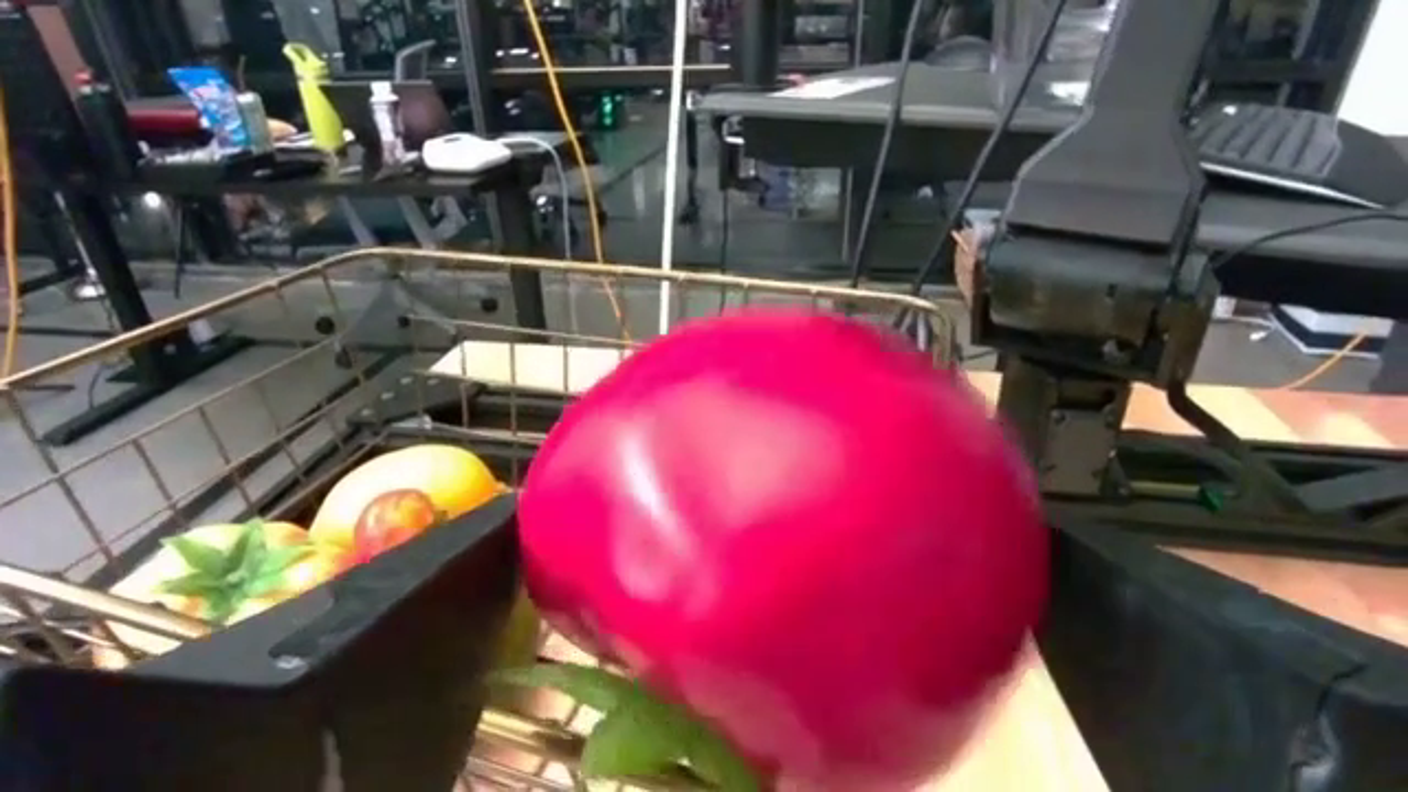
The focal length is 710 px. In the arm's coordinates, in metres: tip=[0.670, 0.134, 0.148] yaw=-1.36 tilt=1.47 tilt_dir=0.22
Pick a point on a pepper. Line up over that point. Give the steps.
Pepper: at (782, 540)
Where the gripper would land: (776, 527)
Gap right in the image ≈ -0.002 m
Gap up in the image ≈ -0.028 m
Image right, in the arm's axes = (cos(yaw), sin(yaw)) = (cos(-1.36), sin(-1.36)) = (0.209, -0.978)
Image up, in the arm's axes = (-sin(yaw), cos(yaw)) = (0.978, 0.209)
Move = gap right * image right + gap up * image up = -0.002 * (0.209, -0.978) + (-0.028) * (0.978, 0.209) = (-0.028, -0.004) m
Goal = tip + move = (0.670, 0.134) + (-0.028, -0.004) = (0.642, 0.130) m
Length of the move = sqrt((-0.028)^2 + (-0.004)^2) = 0.028 m
Lined up before the move (within 0.02 m)? 0.028 >= 0.02, so no
